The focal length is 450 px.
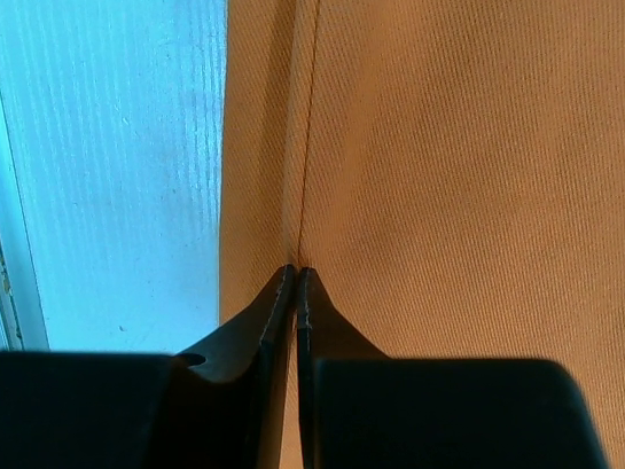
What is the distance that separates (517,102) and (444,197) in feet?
0.126

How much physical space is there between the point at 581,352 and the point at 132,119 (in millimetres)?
193

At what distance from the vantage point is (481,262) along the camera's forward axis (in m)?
0.165

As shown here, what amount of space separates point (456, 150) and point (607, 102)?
0.159 ft

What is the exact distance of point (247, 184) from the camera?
16.2 centimetres

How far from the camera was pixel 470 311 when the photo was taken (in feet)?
0.564

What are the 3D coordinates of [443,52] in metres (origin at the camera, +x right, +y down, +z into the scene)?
(0.041, -0.057, 0.140)

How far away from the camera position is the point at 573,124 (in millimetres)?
144

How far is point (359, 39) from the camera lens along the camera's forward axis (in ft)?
0.449

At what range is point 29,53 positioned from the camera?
0.506ft

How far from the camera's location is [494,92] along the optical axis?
0.143 m

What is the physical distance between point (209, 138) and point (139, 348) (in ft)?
0.340

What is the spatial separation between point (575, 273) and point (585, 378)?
0.161 ft

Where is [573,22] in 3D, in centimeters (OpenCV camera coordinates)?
(7.9, -6.4, 13.3)

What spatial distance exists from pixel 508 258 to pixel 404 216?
0.042 m

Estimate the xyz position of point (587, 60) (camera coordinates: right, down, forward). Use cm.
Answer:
(8.5, -5.4, 13.6)

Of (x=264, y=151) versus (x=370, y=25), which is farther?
(x=264, y=151)

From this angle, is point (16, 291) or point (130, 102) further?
point (16, 291)

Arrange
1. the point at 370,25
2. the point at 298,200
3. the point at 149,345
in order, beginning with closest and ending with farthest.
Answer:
1. the point at 370,25
2. the point at 298,200
3. the point at 149,345

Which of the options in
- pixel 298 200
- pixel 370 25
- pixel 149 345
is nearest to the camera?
pixel 370 25

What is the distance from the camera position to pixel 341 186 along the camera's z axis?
156 millimetres

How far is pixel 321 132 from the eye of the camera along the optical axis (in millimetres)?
148
